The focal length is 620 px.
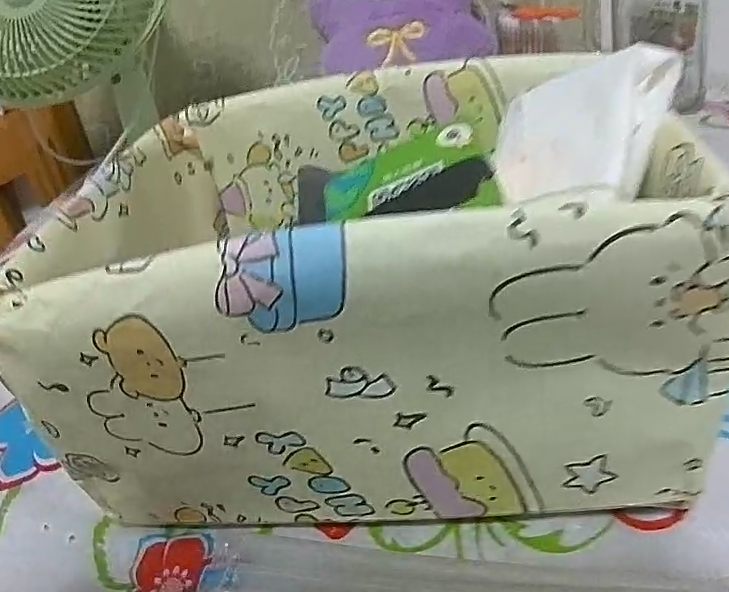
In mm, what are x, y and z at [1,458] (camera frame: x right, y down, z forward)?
(-179, 66, 254)

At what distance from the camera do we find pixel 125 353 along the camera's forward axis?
0.135m

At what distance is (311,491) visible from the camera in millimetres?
162

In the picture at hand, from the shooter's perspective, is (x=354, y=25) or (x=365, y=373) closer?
(x=365, y=373)

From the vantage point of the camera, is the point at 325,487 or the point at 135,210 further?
the point at 135,210

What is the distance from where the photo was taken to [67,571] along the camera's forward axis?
0.189 meters

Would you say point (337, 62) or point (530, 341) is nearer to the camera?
point (530, 341)

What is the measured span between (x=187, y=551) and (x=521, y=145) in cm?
16.7

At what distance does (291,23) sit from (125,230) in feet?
1.445

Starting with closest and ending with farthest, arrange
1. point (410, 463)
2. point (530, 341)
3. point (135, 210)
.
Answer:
point (530, 341) → point (410, 463) → point (135, 210)

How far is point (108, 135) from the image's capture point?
665 mm

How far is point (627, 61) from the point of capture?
0.156m

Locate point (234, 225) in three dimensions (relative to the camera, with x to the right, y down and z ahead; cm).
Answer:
(-6.1, -3.5, 28.6)

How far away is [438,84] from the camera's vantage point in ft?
0.794

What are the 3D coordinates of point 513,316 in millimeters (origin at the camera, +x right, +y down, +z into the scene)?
(30, 4, 121)

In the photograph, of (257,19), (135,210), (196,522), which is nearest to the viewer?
(196,522)

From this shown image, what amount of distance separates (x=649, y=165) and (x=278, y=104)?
15.8cm

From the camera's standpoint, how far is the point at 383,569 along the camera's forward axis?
0.104 metres

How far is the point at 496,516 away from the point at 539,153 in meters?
0.109

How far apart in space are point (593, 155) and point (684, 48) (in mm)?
344

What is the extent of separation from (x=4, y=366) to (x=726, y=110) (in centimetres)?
51.8

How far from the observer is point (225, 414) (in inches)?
5.69

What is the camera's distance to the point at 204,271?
12.4 cm
